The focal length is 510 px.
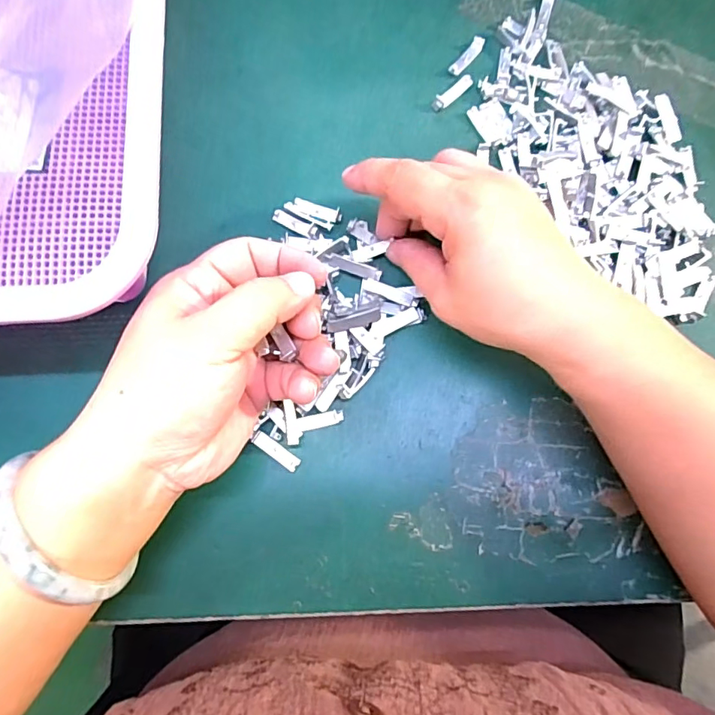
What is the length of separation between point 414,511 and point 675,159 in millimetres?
252

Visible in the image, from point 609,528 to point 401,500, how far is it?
0.106 metres

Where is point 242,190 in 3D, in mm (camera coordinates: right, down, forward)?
(-66, -96, 294)

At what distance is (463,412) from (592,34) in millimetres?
253

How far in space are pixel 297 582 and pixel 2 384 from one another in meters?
0.184

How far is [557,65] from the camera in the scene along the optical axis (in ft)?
1.006

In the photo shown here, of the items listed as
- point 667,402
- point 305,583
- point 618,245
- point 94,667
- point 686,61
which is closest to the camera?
point 667,402

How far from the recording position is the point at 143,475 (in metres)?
0.191

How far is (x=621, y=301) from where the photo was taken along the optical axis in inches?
8.51

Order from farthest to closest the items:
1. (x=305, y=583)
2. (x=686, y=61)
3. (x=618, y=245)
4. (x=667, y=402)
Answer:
1. (x=686, y=61)
2. (x=618, y=245)
3. (x=305, y=583)
4. (x=667, y=402)

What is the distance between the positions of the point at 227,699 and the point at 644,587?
0.202m

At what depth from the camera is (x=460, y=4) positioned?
0.322m

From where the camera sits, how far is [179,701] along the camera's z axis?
0.622 feet

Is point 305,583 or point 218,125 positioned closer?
point 305,583

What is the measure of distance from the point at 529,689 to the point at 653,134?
0.979 ft

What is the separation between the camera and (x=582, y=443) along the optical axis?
0.267 metres

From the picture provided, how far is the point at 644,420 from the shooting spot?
8.16 inches

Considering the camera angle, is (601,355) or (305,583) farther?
(305,583)

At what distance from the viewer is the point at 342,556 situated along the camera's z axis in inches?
9.90

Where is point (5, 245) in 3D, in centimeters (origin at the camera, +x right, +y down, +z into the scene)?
(-18.8, -6.0, 27.2)

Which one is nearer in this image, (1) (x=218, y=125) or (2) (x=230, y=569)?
(2) (x=230, y=569)

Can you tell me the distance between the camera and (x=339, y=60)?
313 millimetres

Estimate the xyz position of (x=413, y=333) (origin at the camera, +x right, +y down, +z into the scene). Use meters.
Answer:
(0.030, -0.013, 0.275)
